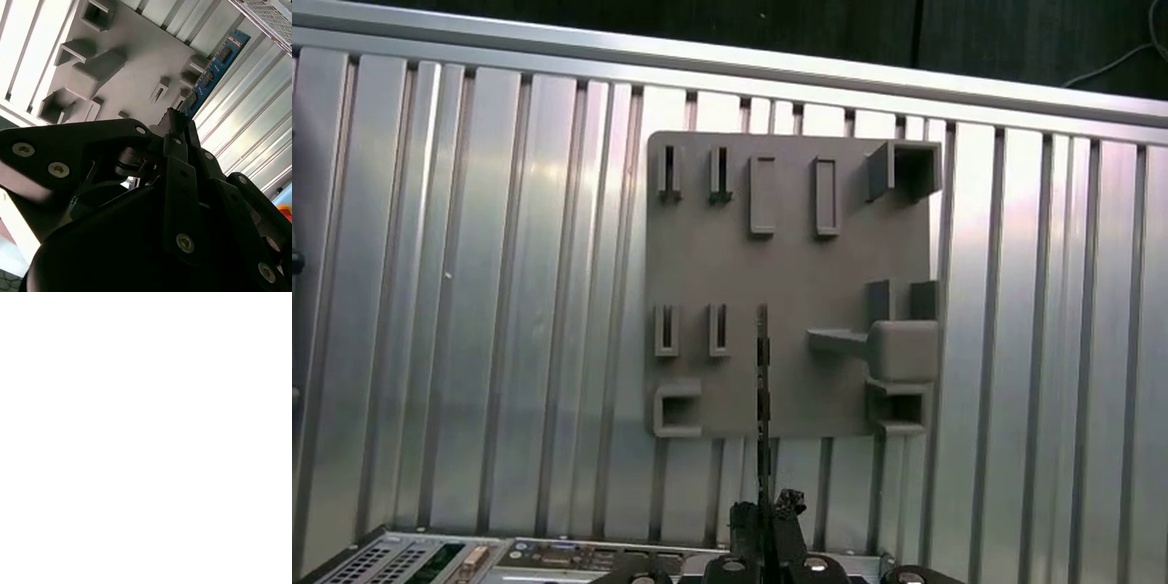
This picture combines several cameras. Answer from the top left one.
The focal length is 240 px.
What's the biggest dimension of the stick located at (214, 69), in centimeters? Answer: 6.0 centimeters
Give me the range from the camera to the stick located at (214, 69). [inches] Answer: 6.0 inches
